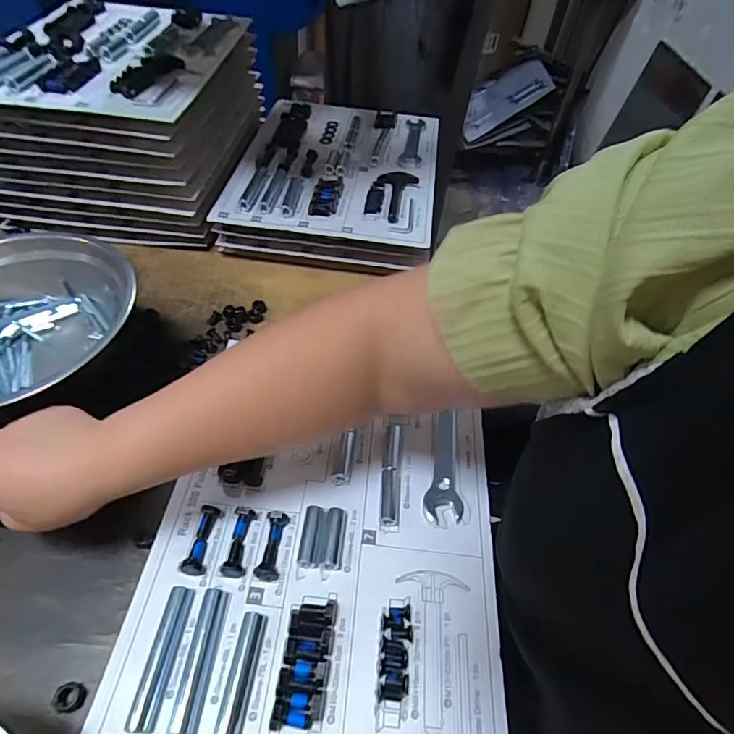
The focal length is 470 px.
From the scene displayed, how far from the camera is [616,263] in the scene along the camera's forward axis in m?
0.188

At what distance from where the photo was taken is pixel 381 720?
0.312 m

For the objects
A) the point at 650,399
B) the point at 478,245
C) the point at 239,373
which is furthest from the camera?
the point at 239,373

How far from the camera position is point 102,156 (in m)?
0.547

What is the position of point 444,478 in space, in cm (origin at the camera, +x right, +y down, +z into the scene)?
(7.2, 10.3, 43.0)

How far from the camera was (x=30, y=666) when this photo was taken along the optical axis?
12.63 inches

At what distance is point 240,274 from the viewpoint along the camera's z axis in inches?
24.16

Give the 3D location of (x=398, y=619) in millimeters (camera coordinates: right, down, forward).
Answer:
(24, 192, 349)

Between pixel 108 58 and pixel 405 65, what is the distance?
0.494 m

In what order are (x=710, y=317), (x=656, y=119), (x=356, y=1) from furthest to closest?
(x=656, y=119), (x=356, y=1), (x=710, y=317)

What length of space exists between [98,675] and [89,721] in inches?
1.03

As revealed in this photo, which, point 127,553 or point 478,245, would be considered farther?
point 127,553

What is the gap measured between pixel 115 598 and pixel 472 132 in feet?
7.453

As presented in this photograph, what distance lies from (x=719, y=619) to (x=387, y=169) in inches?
25.39

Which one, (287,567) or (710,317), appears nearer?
(710,317)

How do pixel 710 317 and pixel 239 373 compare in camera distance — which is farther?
pixel 239 373

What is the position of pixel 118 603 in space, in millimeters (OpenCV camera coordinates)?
(-190, 181, 349)

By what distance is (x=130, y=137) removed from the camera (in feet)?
1.720

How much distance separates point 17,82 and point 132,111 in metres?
0.142

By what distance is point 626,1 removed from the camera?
5.596 feet

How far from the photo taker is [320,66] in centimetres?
186.1

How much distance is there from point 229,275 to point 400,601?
443mm

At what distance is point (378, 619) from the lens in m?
0.353
